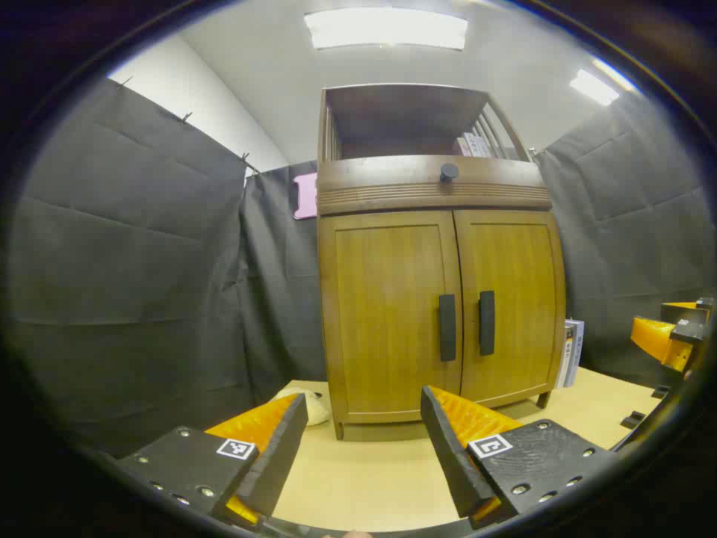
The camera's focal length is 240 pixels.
Query: Need to know the nearer one: the point at (267, 396) or the point at (411, 235).
Result: The point at (411, 235)
Query: Work out which of the point at (367, 285) and the point at (302, 272) is closer to the camera.
Result: The point at (367, 285)
Query: dist the point at (290, 343) to the point at (537, 332)?
Result: 111.8 centimeters
Query: Tell me the distance from the viewpoint to the point at (231, 205).
Result: 120.7 centimeters
